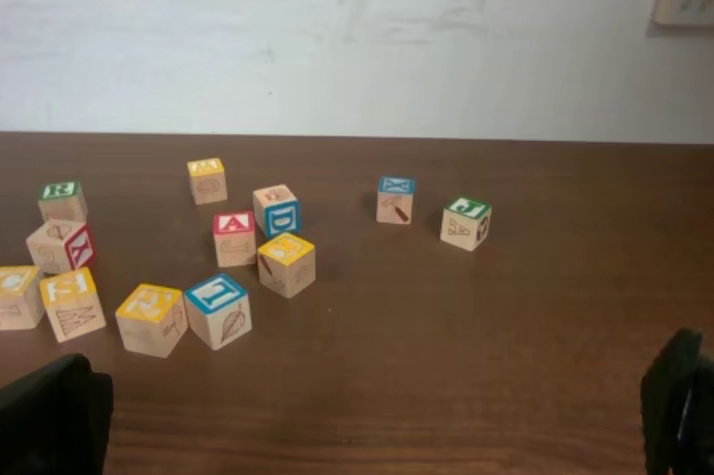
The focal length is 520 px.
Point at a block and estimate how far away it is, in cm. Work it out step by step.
Pixel: (151, 312)
Opposite edges: (115, 313), (188, 327)
Size in the image = sqrt((188 - 115)**2 + (327 - 313)**2) = 74 px
True size ~ 4.4 cm
Distance = focal length * true size / size in the image = 520 * 4.4 / 74 = 30.9 cm
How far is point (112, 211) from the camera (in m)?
0.474
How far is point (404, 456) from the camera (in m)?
0.268
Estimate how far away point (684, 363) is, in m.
0.084
